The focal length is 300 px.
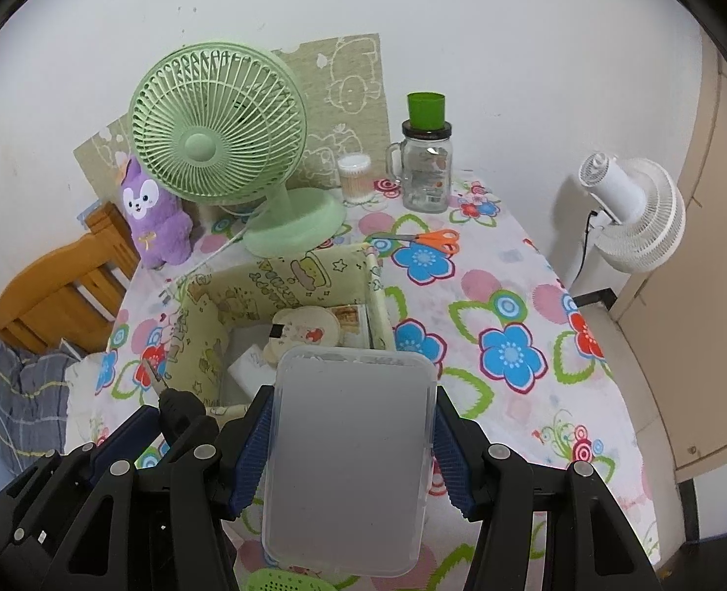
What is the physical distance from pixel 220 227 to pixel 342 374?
1.742 ft

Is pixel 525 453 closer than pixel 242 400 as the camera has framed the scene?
Yes

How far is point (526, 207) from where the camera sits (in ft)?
2.199

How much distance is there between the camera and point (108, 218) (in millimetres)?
430

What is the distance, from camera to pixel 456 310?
0.344 meters

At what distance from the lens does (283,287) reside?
310 millimetres

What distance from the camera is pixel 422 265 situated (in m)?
0.396

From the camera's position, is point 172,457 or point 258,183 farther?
point 258,183

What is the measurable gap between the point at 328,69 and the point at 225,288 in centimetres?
38.6

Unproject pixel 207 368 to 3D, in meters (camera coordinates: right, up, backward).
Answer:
(-0.161, -0.074, -0.276)

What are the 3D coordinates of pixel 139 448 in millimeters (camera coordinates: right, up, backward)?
(-111, -74, -104)

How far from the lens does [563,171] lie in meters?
0.589

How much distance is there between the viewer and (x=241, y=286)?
0.299 m

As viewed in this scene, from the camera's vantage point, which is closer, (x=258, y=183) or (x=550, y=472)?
(x=550, y=472)

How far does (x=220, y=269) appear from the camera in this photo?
1.476 ft

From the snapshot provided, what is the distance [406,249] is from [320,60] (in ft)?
1.124

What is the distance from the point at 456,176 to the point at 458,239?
0.646 feet
